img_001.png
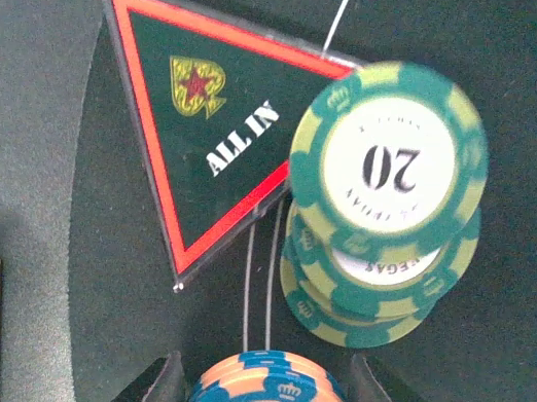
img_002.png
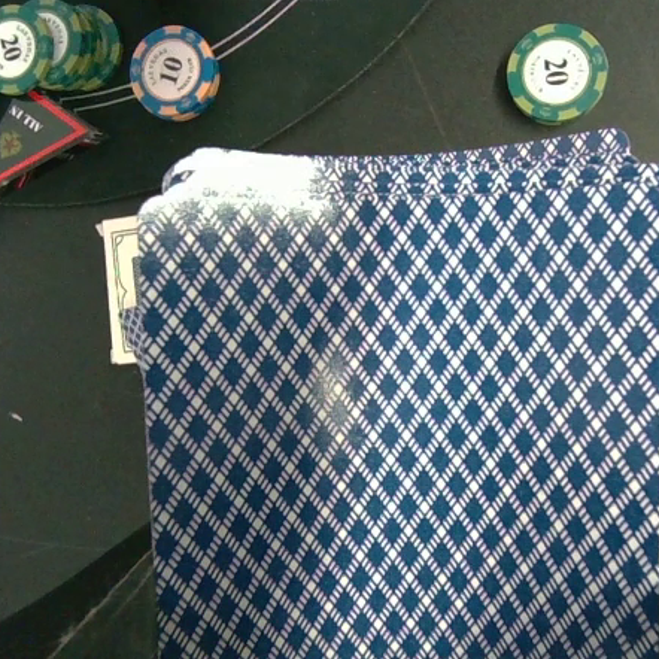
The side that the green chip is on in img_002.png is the right.
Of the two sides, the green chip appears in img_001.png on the right.
